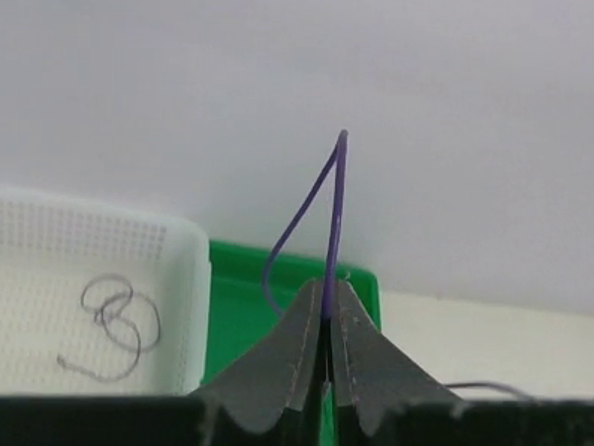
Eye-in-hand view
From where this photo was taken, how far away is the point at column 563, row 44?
21.6 in.
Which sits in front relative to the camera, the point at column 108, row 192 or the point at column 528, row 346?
The point at column 108, row 192.
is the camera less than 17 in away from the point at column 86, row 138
Nope.
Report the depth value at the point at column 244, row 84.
22.7 in.
